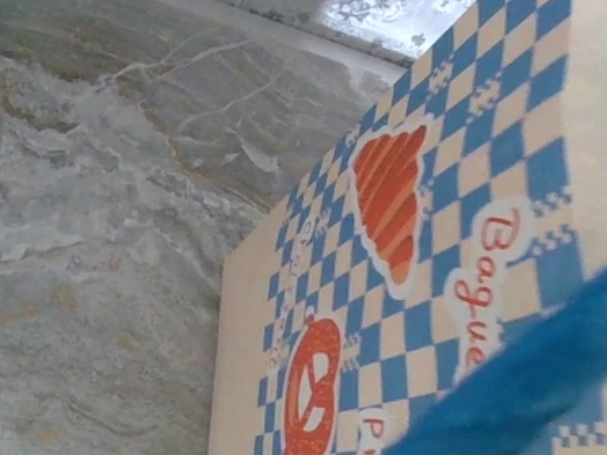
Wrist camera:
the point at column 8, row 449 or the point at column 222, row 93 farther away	The point at column 222, row 93.
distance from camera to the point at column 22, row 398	332 mm.
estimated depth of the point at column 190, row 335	374 mm.
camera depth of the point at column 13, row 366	336 mm.
